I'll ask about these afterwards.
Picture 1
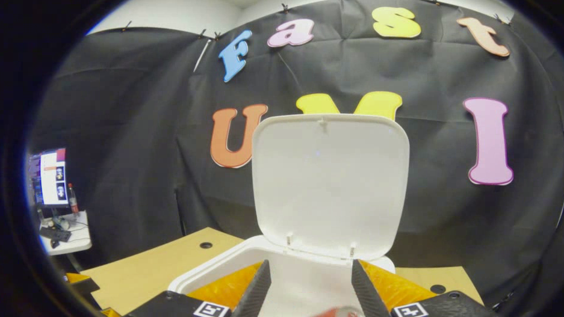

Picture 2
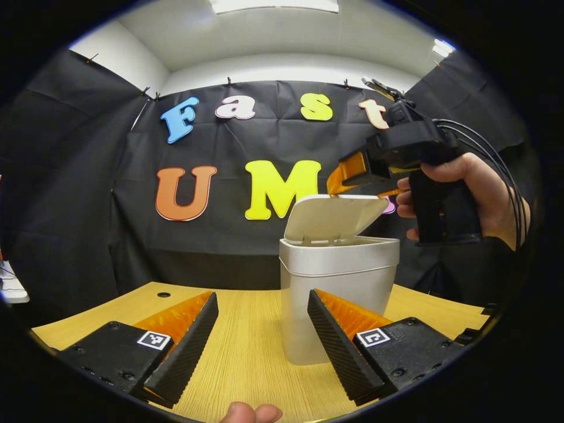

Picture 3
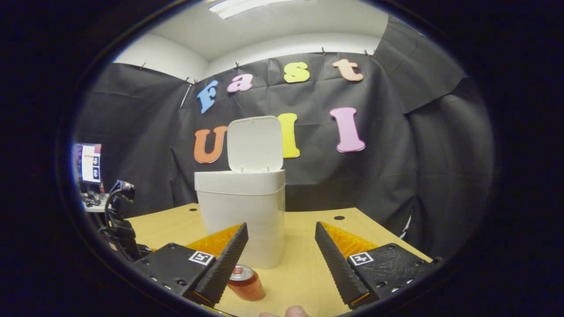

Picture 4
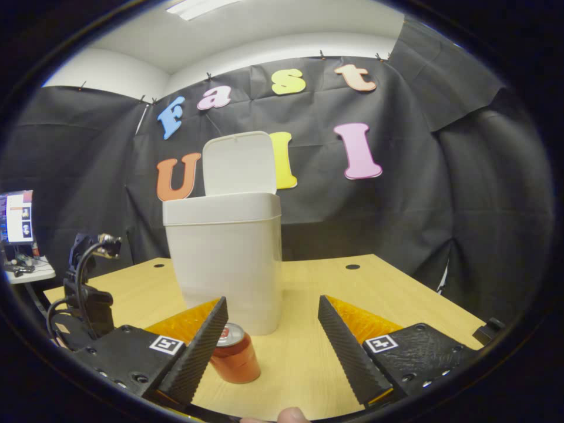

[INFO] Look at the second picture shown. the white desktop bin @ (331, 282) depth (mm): 242
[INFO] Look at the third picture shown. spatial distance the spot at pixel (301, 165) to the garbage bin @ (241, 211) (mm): 551
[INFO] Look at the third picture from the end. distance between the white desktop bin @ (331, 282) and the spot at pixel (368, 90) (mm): 1337
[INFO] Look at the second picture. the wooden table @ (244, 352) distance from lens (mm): 298
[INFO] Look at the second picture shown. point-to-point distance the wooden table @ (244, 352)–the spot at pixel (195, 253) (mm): 557
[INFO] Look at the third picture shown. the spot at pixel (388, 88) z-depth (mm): 610
